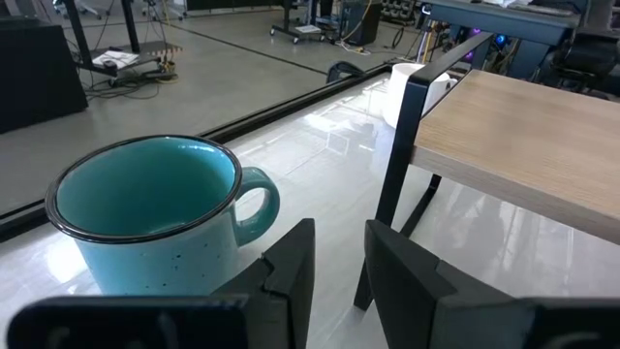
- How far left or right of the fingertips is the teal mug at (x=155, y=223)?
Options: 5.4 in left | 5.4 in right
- 5.4 in left
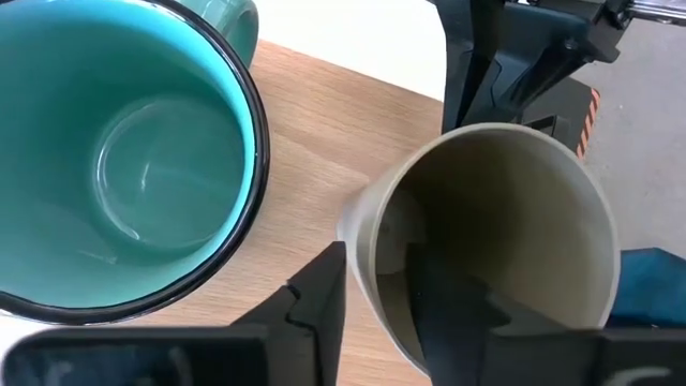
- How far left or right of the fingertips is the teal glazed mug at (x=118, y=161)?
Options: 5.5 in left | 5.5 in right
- 5.5 in left
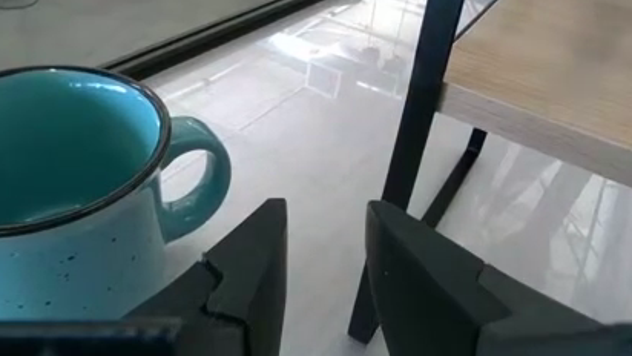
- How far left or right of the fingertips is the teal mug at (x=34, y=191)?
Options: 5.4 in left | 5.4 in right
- 5.4 in left
